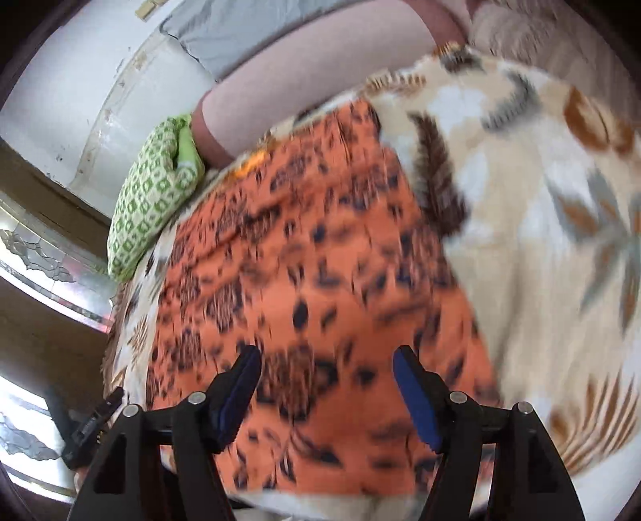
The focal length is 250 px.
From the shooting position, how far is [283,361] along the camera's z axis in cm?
20.9

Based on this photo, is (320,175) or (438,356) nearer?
(438,356)

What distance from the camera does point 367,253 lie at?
0.685 ft

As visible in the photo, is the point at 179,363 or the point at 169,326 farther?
the point at 169,326

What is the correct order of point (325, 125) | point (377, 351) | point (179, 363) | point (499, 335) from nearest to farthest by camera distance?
point (499, 335) < point (377, 351) < point (179, 363) < point (325, 125)

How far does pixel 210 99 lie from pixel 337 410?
787 mm

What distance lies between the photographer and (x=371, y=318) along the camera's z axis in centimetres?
18.6

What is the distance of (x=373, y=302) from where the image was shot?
0.626 ft

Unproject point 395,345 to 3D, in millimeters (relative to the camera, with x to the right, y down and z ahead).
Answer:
(51, 45, 167)

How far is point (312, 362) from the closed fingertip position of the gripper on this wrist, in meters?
0.072

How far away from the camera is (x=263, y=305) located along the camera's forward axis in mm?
247

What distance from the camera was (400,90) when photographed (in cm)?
31.6

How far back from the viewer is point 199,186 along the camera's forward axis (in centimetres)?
60.6

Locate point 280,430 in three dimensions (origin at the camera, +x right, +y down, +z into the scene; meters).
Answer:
(-0.036, 0.121, 0.174)

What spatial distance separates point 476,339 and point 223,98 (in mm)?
737

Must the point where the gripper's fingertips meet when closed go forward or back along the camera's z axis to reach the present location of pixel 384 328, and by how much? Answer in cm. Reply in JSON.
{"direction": "forward", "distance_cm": 4.8}

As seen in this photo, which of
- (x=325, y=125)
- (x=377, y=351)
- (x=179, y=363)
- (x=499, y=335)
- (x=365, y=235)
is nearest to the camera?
(x=499, y=335)

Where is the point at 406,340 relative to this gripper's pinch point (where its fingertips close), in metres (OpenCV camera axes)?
(0.057, 0.005, 0.035)

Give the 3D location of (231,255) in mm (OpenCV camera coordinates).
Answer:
(-135, -38, 340)

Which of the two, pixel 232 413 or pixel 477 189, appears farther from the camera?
pixel 477 189

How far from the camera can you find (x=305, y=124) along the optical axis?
0.435 m

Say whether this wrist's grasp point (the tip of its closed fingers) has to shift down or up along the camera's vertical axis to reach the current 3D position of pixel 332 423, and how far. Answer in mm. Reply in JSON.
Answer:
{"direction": "down", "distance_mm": 68}

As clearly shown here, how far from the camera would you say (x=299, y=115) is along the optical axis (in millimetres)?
481

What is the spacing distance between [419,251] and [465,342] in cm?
8.0

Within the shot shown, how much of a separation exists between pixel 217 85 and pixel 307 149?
1.700ft

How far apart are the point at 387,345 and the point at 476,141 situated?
234 mm

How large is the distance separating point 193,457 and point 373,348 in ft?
0.483
